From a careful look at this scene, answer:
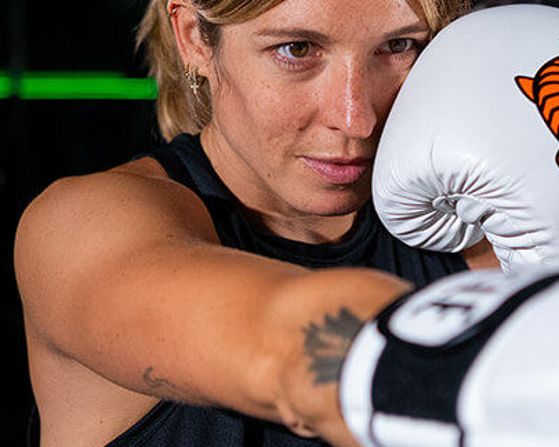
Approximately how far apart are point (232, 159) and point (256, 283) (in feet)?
1.77

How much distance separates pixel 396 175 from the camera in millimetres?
1071

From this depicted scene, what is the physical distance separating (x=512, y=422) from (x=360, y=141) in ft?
2.29

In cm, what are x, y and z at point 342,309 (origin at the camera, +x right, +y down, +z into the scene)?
(4, 5, 70)

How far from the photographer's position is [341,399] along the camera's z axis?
2.13ft

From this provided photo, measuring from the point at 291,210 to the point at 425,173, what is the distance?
1.00 feet

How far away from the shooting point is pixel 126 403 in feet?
3.81

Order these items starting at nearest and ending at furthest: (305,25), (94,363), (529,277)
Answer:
(529,277) → (94,363) → (305,25)

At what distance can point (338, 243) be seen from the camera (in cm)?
132

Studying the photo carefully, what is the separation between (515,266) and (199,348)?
1.28ft

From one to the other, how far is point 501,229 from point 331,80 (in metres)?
0.25

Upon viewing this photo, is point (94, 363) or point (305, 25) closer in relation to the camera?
point (94, 363)

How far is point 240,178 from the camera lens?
1.32 meters

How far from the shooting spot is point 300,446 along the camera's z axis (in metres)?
1.20

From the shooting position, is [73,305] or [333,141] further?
[333,141]

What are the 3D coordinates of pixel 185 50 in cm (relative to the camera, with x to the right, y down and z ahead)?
(-10, -19, 137)

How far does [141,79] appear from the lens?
649cm

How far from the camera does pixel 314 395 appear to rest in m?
0.69

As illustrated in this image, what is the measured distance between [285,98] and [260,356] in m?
0.52

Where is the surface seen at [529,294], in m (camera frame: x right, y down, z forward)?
(0.12, 0.03, 0.59)

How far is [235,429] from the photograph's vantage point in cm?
118

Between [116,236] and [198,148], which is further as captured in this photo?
[198,148]

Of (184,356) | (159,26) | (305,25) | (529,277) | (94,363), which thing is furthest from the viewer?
(159,26)
